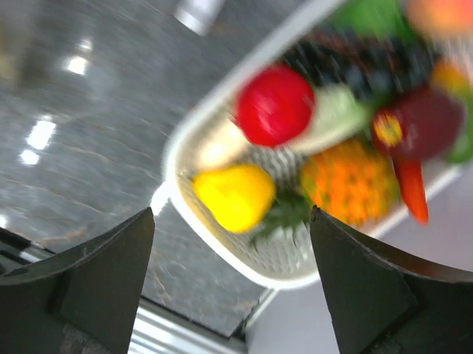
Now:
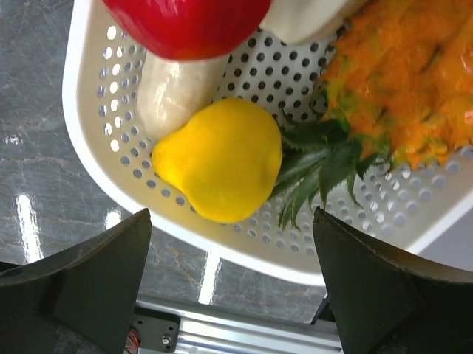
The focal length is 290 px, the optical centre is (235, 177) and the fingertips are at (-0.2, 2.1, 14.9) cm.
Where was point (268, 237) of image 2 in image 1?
[242, 250]
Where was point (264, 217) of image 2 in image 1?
[240, 238]
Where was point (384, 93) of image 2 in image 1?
[330, 189]
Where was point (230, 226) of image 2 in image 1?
[224, 235]
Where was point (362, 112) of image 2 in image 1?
[318, 194]
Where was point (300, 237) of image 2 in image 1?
[258, 256]
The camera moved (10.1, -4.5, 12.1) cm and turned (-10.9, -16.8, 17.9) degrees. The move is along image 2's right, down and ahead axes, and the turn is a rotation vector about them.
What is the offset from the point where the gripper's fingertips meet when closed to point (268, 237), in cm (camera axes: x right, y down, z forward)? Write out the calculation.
Match in image 1: (242, 250)
Lens distortion: small
With the camera's turn undone = (242, 250) rotated by (10.9, 16.8, -17.9) degrees = (342, 177)
Disparity in x = 342 - 268 = 74 px
Pixels from centre = 342 - 235 = 107 px
Depth = (focal length * move right - pixels from centre * move ahead) / disparity = (290 * 10.1 - 107 * 12.1) / 74 = (2929 - 1294.7) / 74 = 1634.3 / 74 = 22.1 cm
Right of the camera = (x - centre x) * depth / focal length = (268 - 235) * 22.1 / 290 = 2.5 cm
Down from the camera = (y - centre y) * depth / focal length = (237 - 177) * 22.1 / 290 = 4.6 cm
From the fingertips = (right, down, depth) - fingertips = (2.5, 4.6, 22.1) - (-0.2, 2.1, 14.9) = (2.7, 2.5, 7.2) cm
Would the fingertips close on that exact spot? no
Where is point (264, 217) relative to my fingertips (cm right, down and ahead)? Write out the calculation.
Match in image 1: (240, 238)
Lens distortion: small
With the camera's turn undone = (240, 238) rotated by (10.9, 16.8, -17.9) degrees = (337, 166)
Disparity in x = 337 - 264 = 73 px
Pixels from centre = 337 - 235 = 102 px
Depth = (focal length * move right - pixels from centre * move ahead) / disparity = (290 * 10.1 - 102 * 12.1) / 73 = (2929 - 1234.2) / 73 = 1694.8 / 73 = 23.2 cm
Right of the camera = (x - centre x) * depth / focal length = (264 - 235) * 23.2 / 290 = 2.3 cm
Down from the camera = (y - centre y) * depth / focal length = (217 - 177) * 23.2 / 290 = 3.2 cm
From the fingertips = (right, down, depth) - fingertips = (2.3, 3.2, 23.2) - (-0.2, 2.1, 14.9) = (2.5, 1.1, 8.3) cm
Would the fingertips close on that exact spot? no
